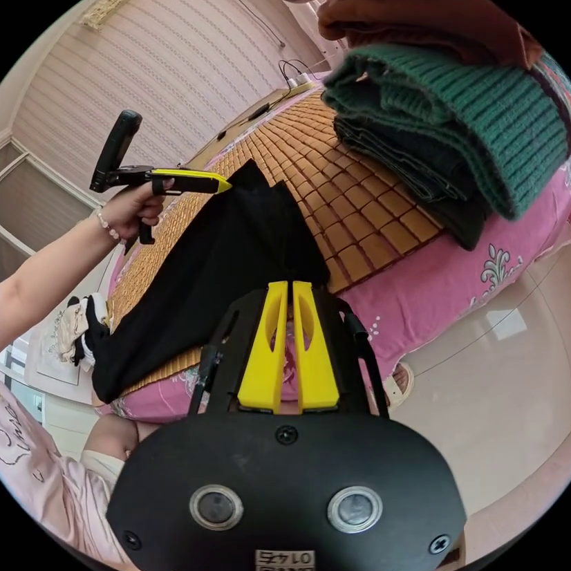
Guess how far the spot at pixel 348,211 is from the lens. The estimated depth of the spot at pixel 348,211 from the camera is 23.7 cm.
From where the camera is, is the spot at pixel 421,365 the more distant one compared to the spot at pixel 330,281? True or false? True
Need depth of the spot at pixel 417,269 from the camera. From the viewpoint of this photo, the spot at pixel 417,269 is 16.7 cm away.
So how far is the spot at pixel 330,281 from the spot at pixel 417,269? Going straight from the spot at pixel 330,281 to the spot at pixel 417,269 covers 9.6 cm.
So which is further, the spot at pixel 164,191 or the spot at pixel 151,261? Of the spot at pixel 164,191 and the spot at pixel 151,261, the one with the larger depth is the spot at pixel 151,261.
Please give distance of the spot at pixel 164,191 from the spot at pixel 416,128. The Euclidean distance from the spot at pixel 164,191 to the spot at pixel 416,128 measures 31.0 cm.
